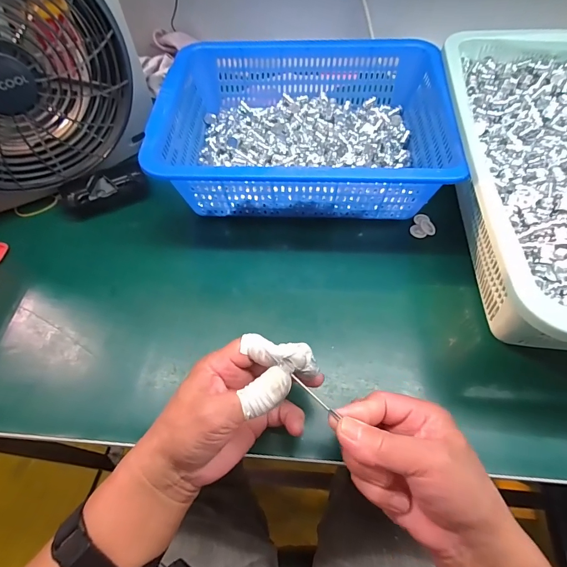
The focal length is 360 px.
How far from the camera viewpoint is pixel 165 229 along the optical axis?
46.1 cm

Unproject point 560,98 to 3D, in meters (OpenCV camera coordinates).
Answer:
(0.348, -0.233, 0.450)

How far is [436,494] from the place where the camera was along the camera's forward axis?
0.726 ft

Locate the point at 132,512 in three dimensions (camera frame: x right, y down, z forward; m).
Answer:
(-0.105, 0.160, 0.250)

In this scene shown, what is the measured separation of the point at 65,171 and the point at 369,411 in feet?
1.61

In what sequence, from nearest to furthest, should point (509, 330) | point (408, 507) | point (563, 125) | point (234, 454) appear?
point (408, 507)
point (234, 454)
point (509, 330)
point (563, 125)

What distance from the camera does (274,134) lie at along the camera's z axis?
499 mm

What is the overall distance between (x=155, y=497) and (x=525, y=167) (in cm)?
47.3

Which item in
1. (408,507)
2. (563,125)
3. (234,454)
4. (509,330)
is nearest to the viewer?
(408,507)

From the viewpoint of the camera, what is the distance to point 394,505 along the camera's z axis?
251 mm

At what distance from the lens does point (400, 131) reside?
1.611 feet

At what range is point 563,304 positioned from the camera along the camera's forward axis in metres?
0.28

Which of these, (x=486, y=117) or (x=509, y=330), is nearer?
(x=509, y=330)

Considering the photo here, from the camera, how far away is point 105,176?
48.4cm

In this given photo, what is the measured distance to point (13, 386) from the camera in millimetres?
364

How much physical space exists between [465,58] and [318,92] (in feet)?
0.64

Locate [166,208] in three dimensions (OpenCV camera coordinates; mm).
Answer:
(-155, -99, 474)

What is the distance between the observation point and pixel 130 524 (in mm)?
248

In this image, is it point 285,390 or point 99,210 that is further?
point 99,210

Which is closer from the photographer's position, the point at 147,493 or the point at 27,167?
the point at 147,493

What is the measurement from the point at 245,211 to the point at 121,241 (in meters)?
0.16

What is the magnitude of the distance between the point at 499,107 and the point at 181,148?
403 mm

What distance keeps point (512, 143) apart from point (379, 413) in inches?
14.58
